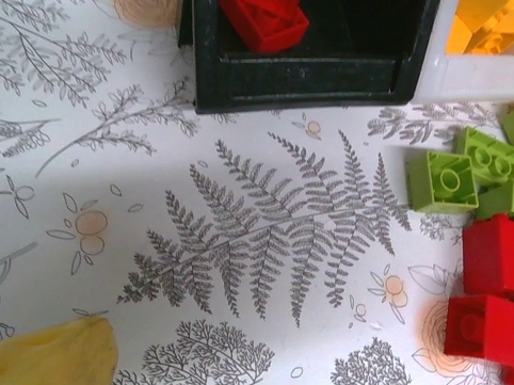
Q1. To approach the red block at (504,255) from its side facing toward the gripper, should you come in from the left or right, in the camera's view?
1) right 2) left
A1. 2)

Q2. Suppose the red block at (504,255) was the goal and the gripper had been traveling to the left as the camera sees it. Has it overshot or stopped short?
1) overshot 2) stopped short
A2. 1)

